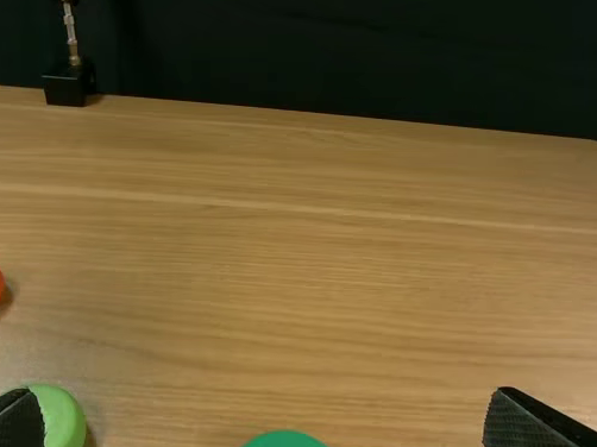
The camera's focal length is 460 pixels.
What distance separates the spot at pixel (572, 5) from the camera, in mm? Number only. Answer: 624
What distance separates the spot at pixel (174, 394) from the camera, in mm? Number only. Answer: 247
What distance separates the spot at pixel (592, 425) from the camera, in mm? Number only. Answer: 274
What distance separates the spot at pixel (30, 49) from the camera, in mm? Number only. Answer: 640
